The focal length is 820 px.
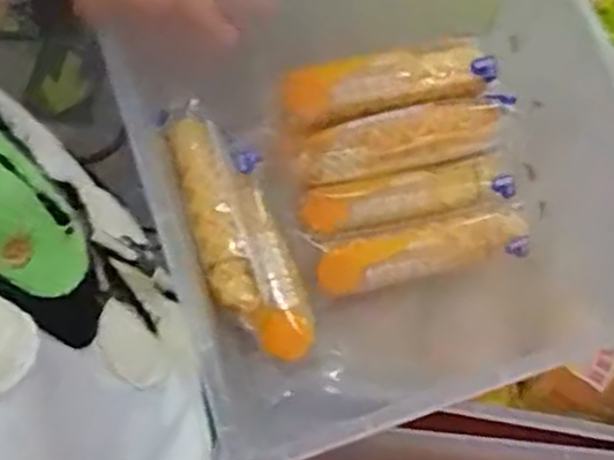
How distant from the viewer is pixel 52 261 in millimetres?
312

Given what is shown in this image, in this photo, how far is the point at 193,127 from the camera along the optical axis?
21.75 inches

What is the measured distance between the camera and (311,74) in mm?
572

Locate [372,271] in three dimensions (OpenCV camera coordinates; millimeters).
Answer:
(46, 28, 551)

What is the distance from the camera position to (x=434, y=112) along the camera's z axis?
0.57m

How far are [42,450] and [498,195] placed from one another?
15.51 inches

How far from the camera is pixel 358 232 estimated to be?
56.6 cm

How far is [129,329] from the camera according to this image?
368 mm

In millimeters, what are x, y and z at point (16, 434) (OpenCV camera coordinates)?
(-86, 62, 254)

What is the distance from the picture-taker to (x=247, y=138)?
59.3 centimetres

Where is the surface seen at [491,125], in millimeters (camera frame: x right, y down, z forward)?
(131, -74, 568)

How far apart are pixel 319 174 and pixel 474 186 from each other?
0.11 metres

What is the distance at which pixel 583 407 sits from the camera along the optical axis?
591 millimetres

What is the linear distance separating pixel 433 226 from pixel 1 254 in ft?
1.12

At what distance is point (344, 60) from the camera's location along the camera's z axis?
1.863 feet
